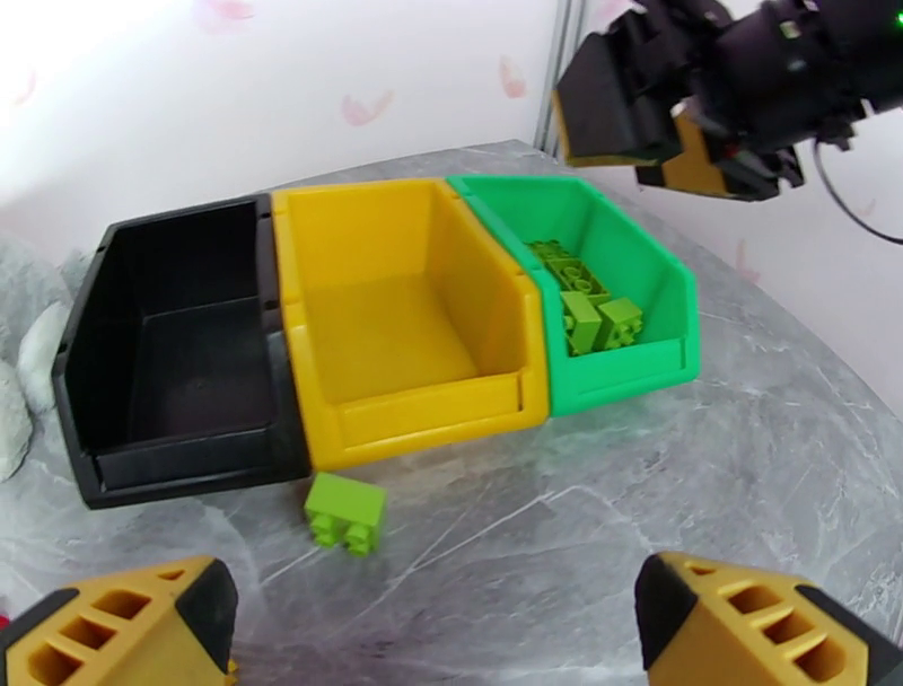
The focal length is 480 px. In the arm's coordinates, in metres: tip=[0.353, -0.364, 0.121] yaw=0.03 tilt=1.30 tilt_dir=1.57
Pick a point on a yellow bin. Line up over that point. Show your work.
Yellow bin: at (395, 315)
Where the gripper would land: (414, 663)
Error right in the picture ~ -0.018 m
Error up in the picture ~ 0.221 m
Picture right, in the arm's axes = (cos(yaw), sin(yaw)) = (cos(0.03), sin(0.03)) = (1.000, 0.030)
Picture up, in the arm's axes = (-sin(yaw), cos(yaw)) = (-0.030, 1.000)
Move = error right * picture right + error up * picture up = -0.018 * (1.000, 0.030) + 0.221 * (-0.030, 1.000) = (-0.025, 0.220) m
Goal = tip + move = (0.353, -0.364) + (-0.025, 0.220) = (0.328, -0.144) m
Length of the move = sqrt((-0.025)**2 + 0.220**2) = 0.221 m
Already lined up (within 0.02 m)? 0.221 >= 0.02, so no
